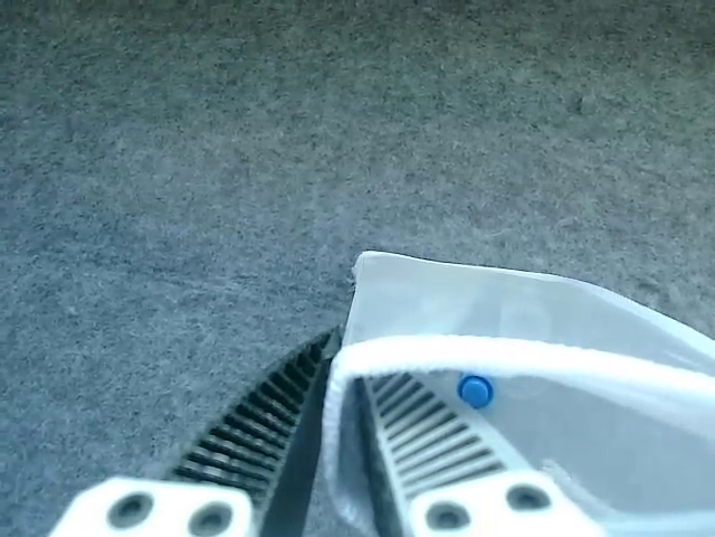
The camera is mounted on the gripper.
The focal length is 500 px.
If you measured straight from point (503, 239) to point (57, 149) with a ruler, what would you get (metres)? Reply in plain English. In the real scene, point (503, 239) and point (57, 149) are separated by 0.287 m, point to point.
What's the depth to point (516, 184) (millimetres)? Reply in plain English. Point (516, 184) sits 316 mm from the camera.
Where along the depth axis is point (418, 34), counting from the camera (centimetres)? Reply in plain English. Along the camera's viewing axis, point (418, 34) is 35.2 cm out.
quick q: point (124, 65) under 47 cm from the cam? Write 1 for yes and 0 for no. 1
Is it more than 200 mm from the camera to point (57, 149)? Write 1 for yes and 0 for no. 1
